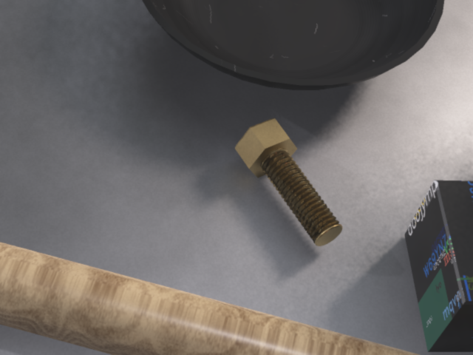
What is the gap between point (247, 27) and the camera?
0.374m

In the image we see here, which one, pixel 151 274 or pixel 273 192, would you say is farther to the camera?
pixel 273 192

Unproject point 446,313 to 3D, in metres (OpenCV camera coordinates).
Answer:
(0.068, 0.044, 0.285)

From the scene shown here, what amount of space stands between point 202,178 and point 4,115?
0.263 ft

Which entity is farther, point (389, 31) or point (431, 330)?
point (389, 31)

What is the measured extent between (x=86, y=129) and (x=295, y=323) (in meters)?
0.116

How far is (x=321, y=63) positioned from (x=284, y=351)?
143 mm

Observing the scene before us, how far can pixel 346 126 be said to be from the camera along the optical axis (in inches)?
13.97

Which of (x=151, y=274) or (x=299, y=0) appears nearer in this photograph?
(x=151, y=274)

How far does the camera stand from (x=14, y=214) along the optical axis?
312mm

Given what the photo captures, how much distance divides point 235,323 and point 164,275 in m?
0.044

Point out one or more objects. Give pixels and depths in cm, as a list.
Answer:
- bolt (287,179): 31.9 cm

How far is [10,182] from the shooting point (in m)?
0.320

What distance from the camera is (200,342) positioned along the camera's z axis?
267 mm

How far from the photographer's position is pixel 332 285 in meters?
0.312

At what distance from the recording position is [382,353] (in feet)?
0.894

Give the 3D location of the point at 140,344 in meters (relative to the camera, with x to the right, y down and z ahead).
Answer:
(-0.029, 0.051, 0.269)

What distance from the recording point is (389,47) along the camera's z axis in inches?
14.26
